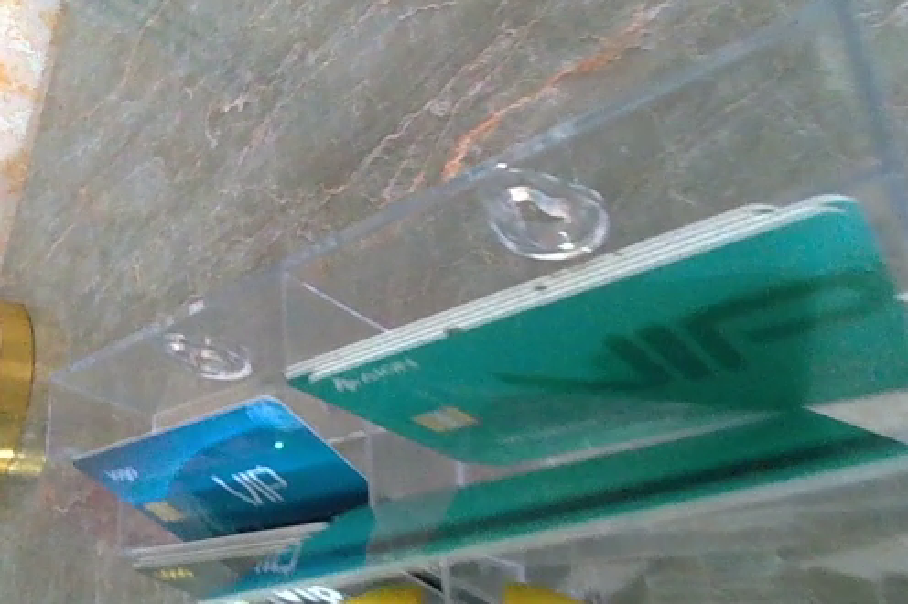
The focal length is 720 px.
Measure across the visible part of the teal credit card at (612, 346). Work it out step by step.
Actual size ≈ 8.9 cm
Edges: (344, 409), (893, 282)
Size in the image = √((893 − 344)² + (409 − 282)²) = 563 px
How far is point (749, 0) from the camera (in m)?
0.196
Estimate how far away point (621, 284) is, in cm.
9.0
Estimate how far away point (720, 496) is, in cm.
9.7
